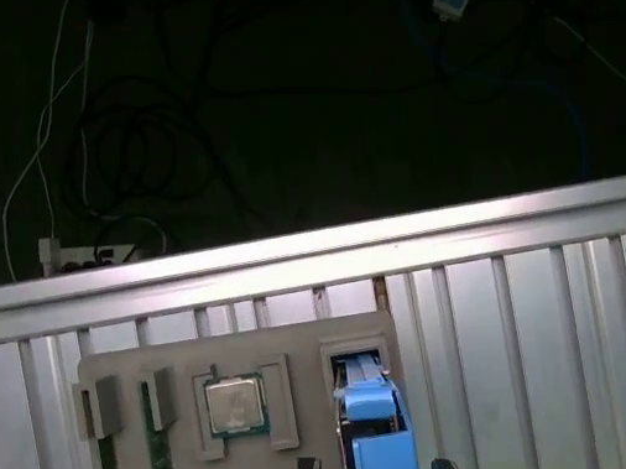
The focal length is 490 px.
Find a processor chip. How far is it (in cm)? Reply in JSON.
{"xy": [234, 400], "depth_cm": 30.2}
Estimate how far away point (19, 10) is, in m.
1.148
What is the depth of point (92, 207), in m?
1.150
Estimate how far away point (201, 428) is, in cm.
30.6
